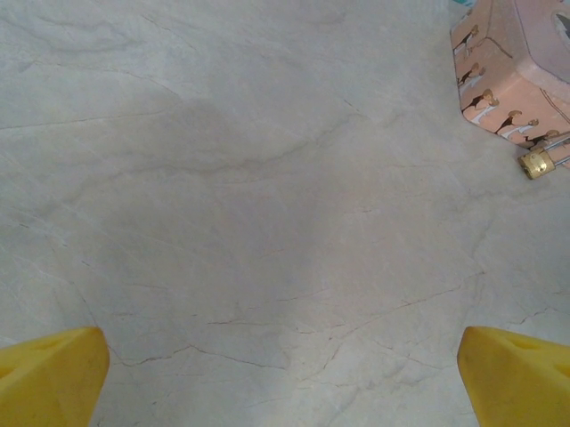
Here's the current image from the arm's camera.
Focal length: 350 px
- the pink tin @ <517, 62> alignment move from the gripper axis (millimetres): right: 237 and up: 57
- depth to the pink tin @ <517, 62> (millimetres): 346
